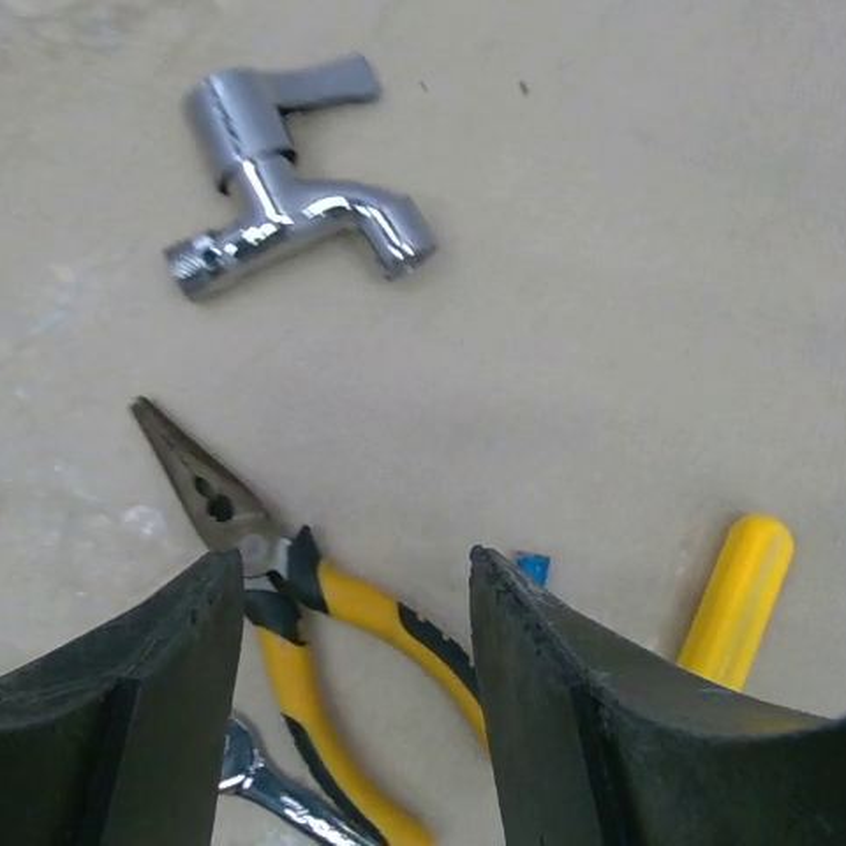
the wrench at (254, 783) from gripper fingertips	120 mm
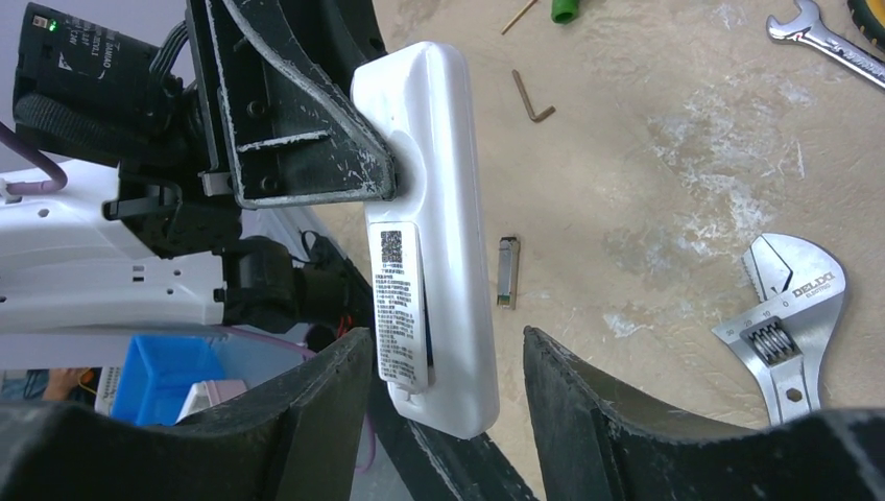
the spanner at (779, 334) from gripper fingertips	195 mm
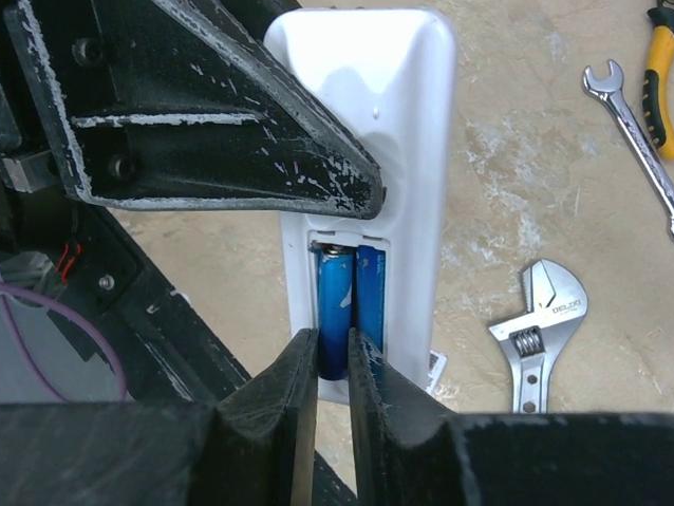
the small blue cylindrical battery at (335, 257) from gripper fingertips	30 mm
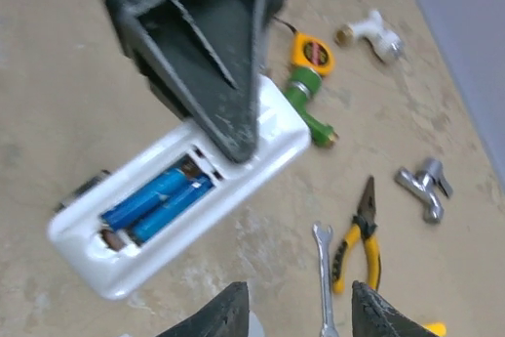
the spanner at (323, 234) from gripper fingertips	327 mm
